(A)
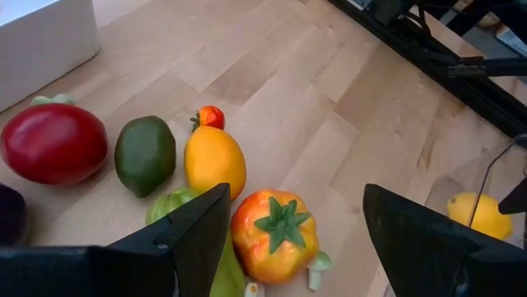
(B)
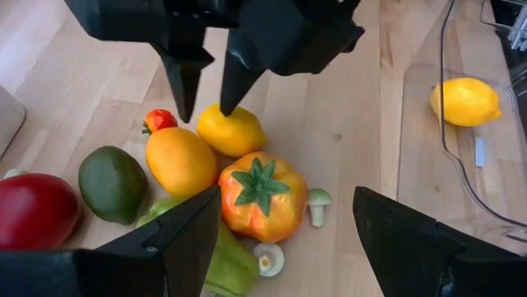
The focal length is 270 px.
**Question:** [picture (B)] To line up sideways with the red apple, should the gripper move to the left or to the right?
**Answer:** Left

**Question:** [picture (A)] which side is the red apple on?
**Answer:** Left

